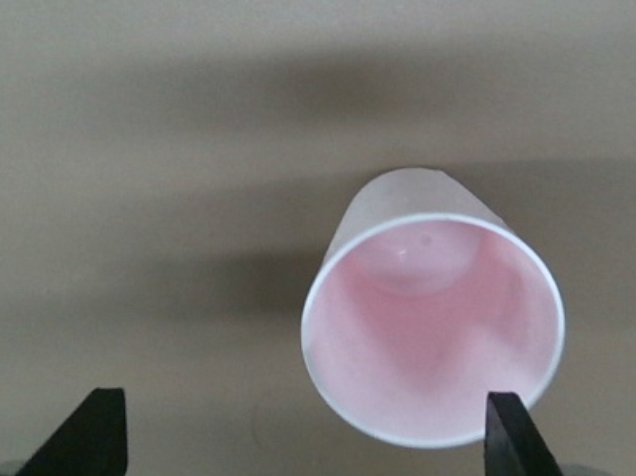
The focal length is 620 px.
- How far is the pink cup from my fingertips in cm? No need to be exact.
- ~10 centimeters
